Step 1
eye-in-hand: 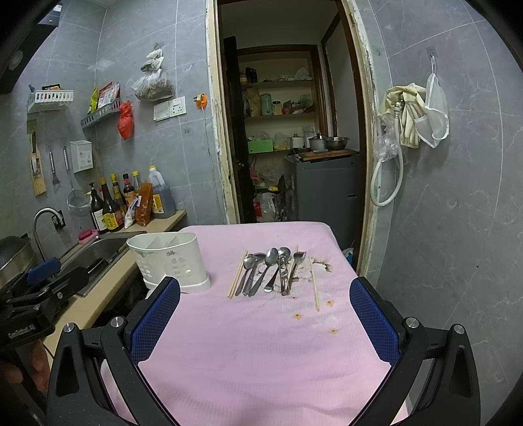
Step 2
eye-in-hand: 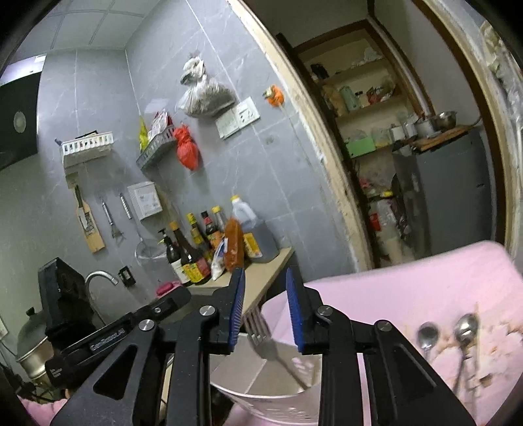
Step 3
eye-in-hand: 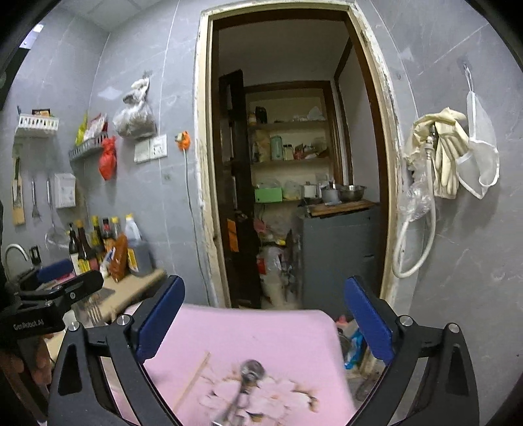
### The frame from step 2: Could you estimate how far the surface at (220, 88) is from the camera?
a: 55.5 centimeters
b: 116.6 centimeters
a

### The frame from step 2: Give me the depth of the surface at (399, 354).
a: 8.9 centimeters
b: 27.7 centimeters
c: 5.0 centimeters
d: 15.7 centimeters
c

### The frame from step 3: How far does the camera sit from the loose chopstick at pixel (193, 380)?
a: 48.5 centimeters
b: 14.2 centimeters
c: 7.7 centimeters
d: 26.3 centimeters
d

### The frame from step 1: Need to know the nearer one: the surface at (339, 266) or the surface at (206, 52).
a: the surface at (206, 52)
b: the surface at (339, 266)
b

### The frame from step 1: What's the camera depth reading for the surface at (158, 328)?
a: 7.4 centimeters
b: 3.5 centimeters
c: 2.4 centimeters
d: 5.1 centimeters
a

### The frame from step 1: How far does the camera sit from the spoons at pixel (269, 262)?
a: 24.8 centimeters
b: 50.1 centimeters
b

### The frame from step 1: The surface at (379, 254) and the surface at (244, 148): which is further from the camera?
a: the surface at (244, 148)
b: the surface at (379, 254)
a

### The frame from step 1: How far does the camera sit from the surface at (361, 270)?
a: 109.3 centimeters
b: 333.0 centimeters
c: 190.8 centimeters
a

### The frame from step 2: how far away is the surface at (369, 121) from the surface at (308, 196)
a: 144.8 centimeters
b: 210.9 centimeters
a

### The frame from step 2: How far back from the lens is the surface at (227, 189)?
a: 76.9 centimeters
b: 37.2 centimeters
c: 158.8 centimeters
a

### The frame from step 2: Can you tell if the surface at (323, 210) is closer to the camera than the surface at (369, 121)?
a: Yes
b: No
a

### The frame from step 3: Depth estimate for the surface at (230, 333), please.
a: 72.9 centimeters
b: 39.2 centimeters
b

